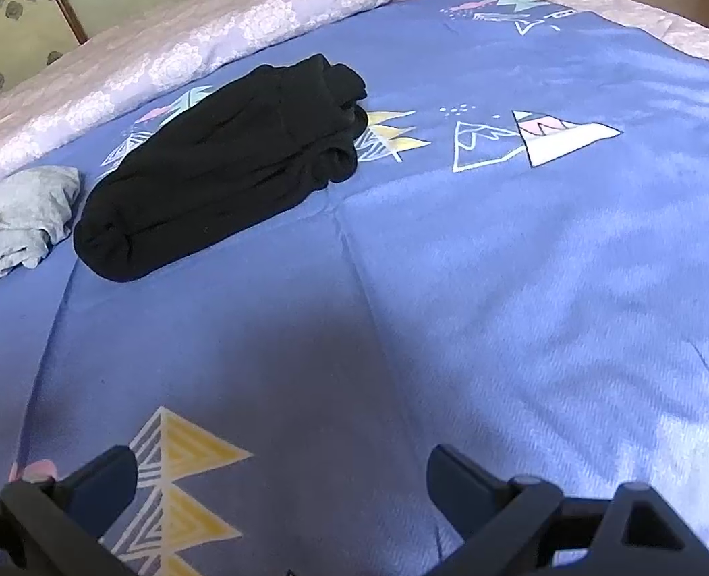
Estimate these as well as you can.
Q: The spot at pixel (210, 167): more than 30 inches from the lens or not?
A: No
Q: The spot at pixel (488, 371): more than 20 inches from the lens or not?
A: No
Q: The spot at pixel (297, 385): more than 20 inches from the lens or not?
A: No
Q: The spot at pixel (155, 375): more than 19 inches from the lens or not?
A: No
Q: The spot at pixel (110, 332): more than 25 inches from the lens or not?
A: No
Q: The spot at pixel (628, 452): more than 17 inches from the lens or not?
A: No
